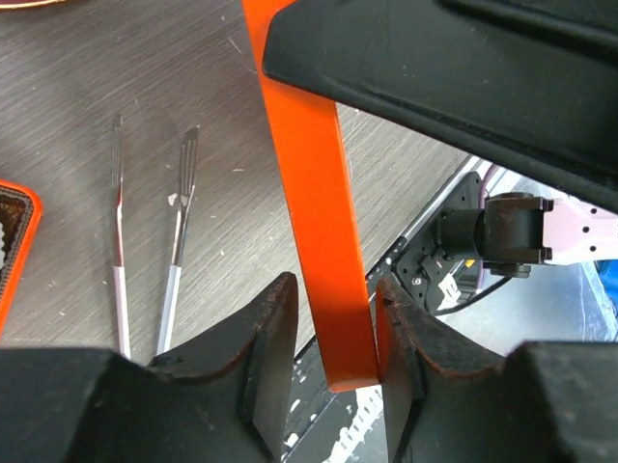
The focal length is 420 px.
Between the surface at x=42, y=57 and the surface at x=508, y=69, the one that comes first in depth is the surface at x=508, y=69.
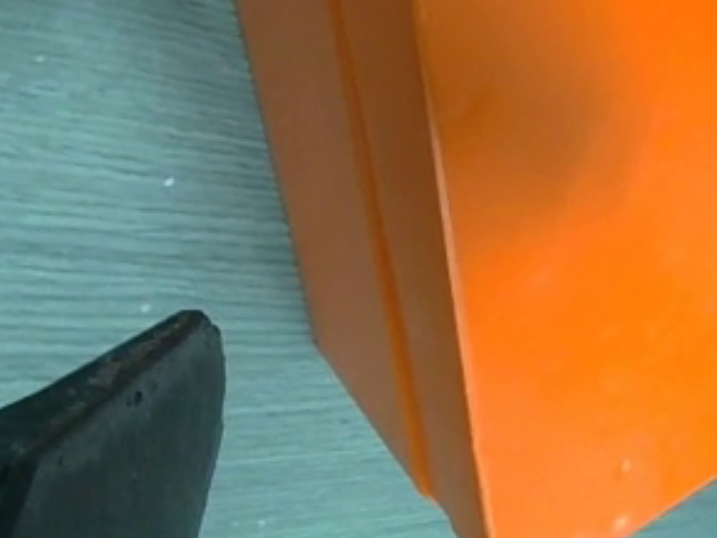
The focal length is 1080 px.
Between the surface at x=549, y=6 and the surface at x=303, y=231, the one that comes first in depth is the surface at x=549, y=6.
